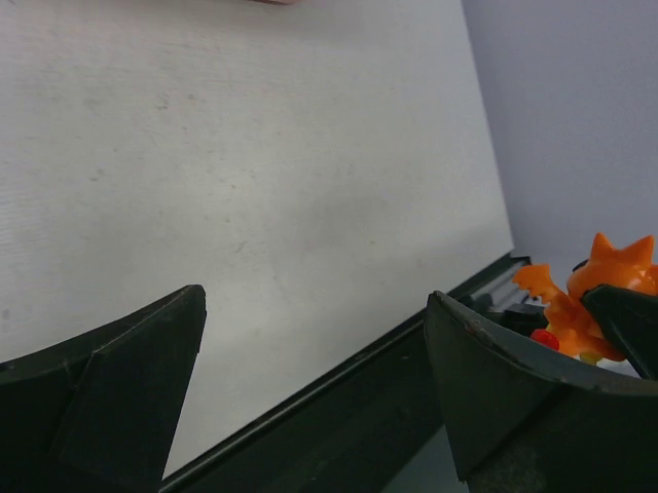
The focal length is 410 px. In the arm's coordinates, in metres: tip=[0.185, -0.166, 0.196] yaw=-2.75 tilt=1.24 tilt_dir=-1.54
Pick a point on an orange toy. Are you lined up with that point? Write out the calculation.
Orange toy: at (627, 267)
Spot straight below the gripper: (132, 310)
Error right in the picture ≈ 0.143 m
Error up in the picture ≈ 0.021 m
Picture right, in the arm's axes = (cos(yaw), sin(yaw)) = (cos(-2.75), sin(-2.75)) = (-0.924, -0.382)
Picture up, in the arm's axes = (-sin(yaw), cos(yaw)) = (0.382, -0.924)
Move = error right × picture right + error up × picture up = 0.143 × (-0.924, -0.382) + 0.021 × (0.382, -0.924) = (-0.124, -0.074) m
Goal = tip + move = (0.185, -0.166) + (-0.124, -0.074) = (0.061, -0.240) m
Length of the move = √((-0.124)² + (-0.074)²) = 0.144 m
Lined up (within 0.02 m)? 0.144 ≥ 0.02, so no
